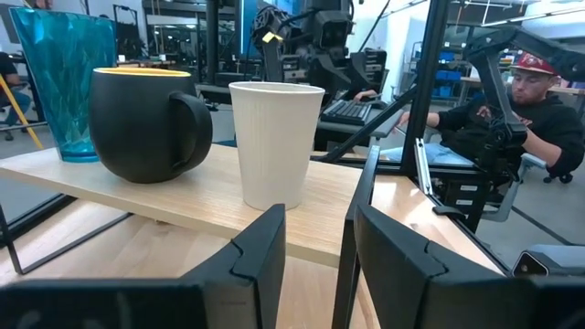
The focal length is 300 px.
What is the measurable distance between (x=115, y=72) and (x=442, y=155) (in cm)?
90.3

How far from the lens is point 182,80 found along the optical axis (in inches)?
10.79

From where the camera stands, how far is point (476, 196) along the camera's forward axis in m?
0.83

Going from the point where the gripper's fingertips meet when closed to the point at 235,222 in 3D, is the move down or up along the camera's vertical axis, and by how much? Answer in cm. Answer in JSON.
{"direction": "down", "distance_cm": 2.6}

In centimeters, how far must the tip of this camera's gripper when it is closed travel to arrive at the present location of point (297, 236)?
12.7

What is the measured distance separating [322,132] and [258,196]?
80.5 centimetres

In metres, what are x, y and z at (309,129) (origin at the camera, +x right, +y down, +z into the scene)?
(0.012, -0.031, 0.244)

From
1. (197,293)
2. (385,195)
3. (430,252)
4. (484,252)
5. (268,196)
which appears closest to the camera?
(197,293)

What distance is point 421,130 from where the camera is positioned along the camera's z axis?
0.75 m

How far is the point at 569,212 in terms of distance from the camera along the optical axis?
8.447 feet

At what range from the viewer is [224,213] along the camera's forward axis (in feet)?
0.84

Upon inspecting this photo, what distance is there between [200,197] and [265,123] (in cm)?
10.4

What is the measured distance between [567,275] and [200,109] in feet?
1.54

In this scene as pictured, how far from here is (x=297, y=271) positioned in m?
0.41

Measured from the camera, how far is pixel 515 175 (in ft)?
2.79

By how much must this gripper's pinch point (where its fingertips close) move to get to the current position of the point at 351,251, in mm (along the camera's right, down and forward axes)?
(28, 38, 92)

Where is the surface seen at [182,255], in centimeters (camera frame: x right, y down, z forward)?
(-16.3, 12.8, 42.8)

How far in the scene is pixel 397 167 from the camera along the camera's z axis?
2.670 feet

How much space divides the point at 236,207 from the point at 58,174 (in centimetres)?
20.0

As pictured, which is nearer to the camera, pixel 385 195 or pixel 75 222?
pixel 75 222

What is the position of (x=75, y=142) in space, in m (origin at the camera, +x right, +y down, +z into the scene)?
(-0.250, -0.029, 0.334)

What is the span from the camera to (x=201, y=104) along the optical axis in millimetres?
263

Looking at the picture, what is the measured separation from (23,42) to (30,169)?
128 millimetres

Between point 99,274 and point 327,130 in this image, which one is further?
point 327,130

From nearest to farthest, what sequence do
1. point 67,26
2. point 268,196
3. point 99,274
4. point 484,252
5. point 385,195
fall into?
point 268,196 < point 67,26 < point 99,274 < point 484,252 < point 385,195

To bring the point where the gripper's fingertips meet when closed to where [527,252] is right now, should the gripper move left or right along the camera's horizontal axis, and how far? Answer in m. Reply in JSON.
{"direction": "right", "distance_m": 0.305}
